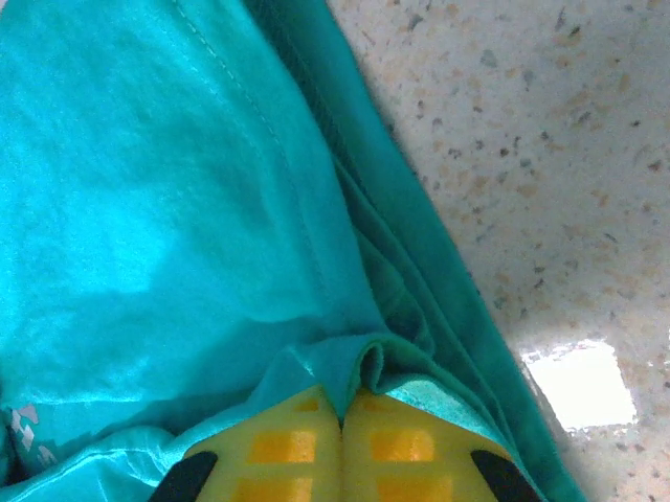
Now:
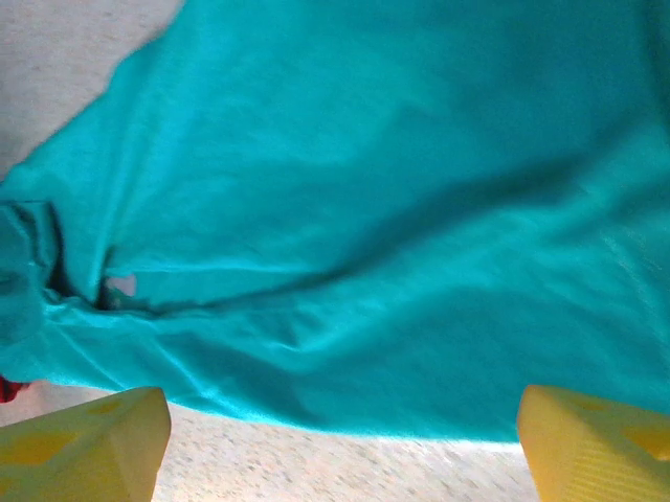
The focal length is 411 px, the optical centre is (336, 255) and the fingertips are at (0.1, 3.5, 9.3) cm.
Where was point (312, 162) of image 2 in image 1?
[127, 292]
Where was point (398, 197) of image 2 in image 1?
[204, 323]
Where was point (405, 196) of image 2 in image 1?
[208, 321]
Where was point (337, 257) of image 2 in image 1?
[175, 384]
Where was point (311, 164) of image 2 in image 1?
[126, 295]
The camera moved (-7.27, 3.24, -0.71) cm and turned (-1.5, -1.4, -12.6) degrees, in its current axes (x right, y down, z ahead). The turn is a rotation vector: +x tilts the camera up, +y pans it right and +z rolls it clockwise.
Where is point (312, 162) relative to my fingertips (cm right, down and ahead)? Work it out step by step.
In image 1: (127, 292)
Lens distortion: small
Without the rotation = (127, 292) rotated by (1.5, 1.4, 12.6) degrees = (138, 236)
Disparity in x = 138 - 312 = -174 px
Pixels from centre = 138 - 336 = -198 px
Depth = (focal length * move right - pixels from centre * move ahead) / disparity = (411 * (-7.27) - (-198) * (-0.71)) / (-174) = (-2987.97 - 140.58) / (-174) = -3128.55 / (-174) = 18.0 cm
Right of the camera = (x - centre x) * depth / focal length = (312 - 336) * 18.0 / 411 = -1.1 cm
Down from the camera = (y - centre y) * depth / focal length = (162 - 255) * 18.0 / 411 = -4.1 cm
From the fingertips = (right, down, depth) - fingertips = (-1.1, -4.1, 18.0) - (0.1, 3.5, 9.3) = (-1.2, -7.6, 8.7) cm
Between the fingers? no
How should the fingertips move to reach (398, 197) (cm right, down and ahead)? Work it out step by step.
In image 1: (204, 323)
Lens distortion: small
Without the rotation = (204, 323) rotated by (1.5, 1.4, 12.6) degrees = (205, 283)
Disparity in x = 205 - 398 = -193 px
Pixels from centre = 205 - 336 = -131 px
Depth = (focal length * move right - pixels from centre * move ahead) / disparity = (411 * (-7.27) - (-131) * (-0.71)) / (-193) = (-2987.97 - 93.01) / (-193) = -3080.98 / (-193) = 16.0 cm
Right of the camera = (x - centre x) * depth / focal length = (398 - 336) * 16.0 / 411 = 2.4 cm
Down from the camera = (y - centre y) * depth / focal length = (197 - 255) * 16.0 / 411 = -2.3 cm
From the fingertips = (right, down, depth) - fingertips = (2.4, -2.3, 16.0) - (0.1, 3.5, 9.3) = (2.3, -5.8, 6.7) cm
Between the fingers? no
